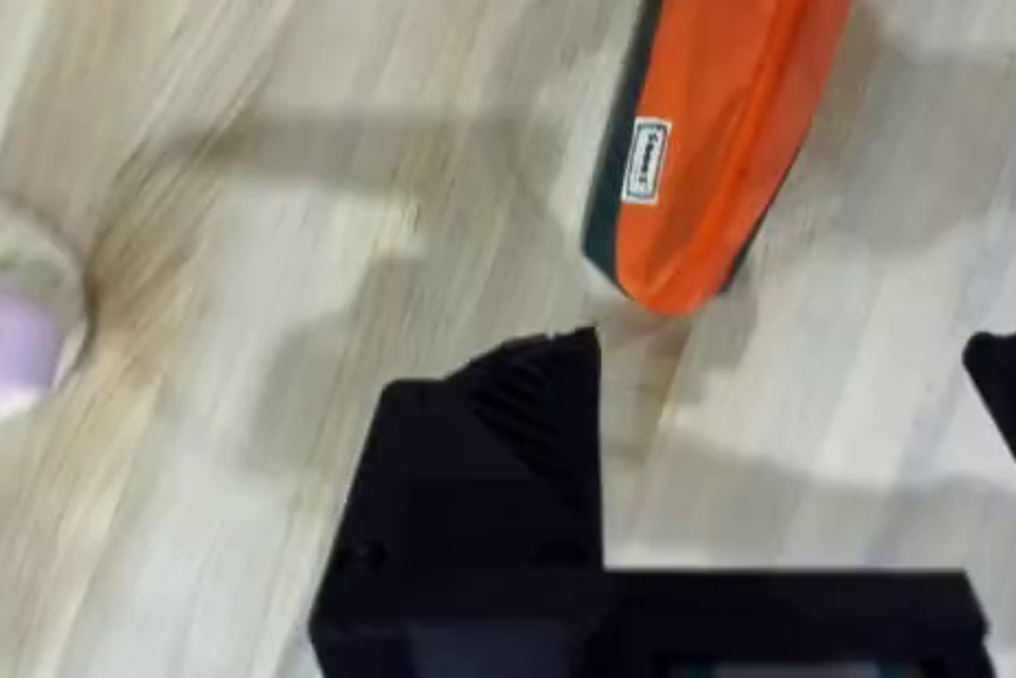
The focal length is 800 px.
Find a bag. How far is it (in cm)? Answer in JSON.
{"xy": [731, 86], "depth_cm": 32.1}
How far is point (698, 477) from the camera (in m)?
0.415
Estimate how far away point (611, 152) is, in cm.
39.1
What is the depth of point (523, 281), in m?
0.389
